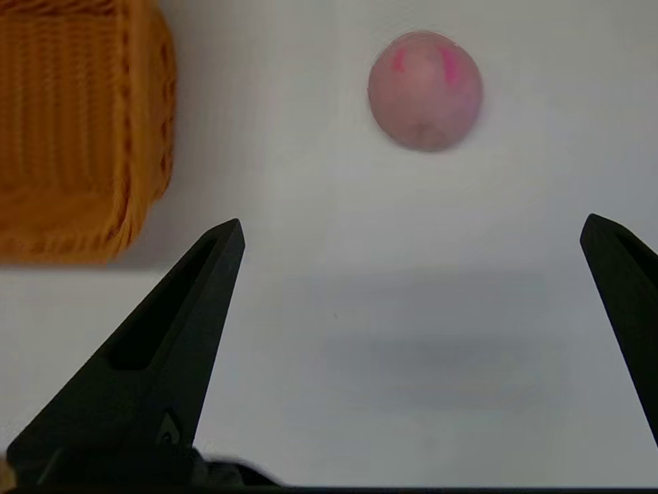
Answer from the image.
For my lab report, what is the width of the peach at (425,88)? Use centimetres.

My estimate is 7.1 centimetres.

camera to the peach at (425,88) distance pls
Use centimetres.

Looks like 24.6 centimetres.

